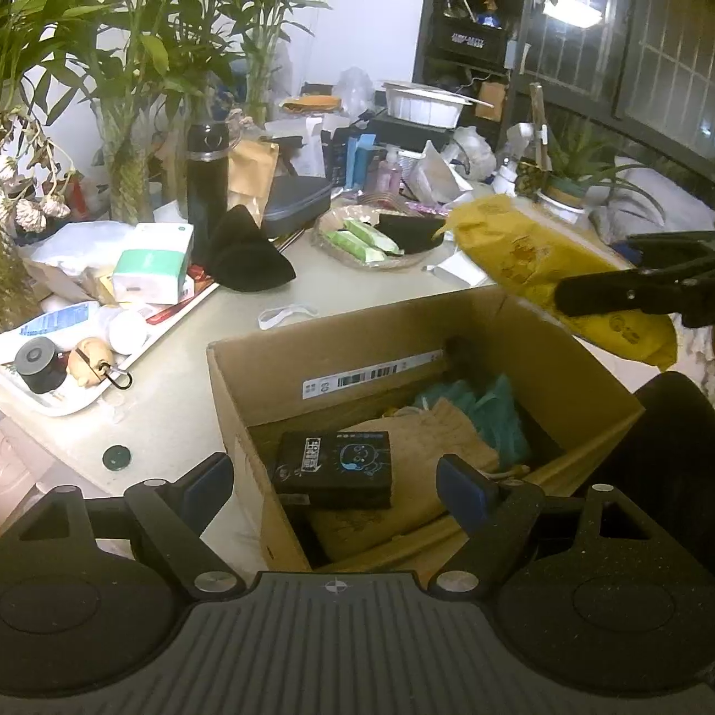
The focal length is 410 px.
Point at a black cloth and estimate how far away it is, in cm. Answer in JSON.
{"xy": [246, 248], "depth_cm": 55.4}
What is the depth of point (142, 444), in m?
0.385
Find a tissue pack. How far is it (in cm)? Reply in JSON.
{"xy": [152, 264], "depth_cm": 48.0}
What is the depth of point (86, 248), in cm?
50.4
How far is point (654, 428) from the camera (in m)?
0.312
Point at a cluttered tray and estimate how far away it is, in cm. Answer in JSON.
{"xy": [64, 405], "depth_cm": 39.6}
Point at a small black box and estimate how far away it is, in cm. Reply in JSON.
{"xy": [334, 462], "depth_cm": 25.2}
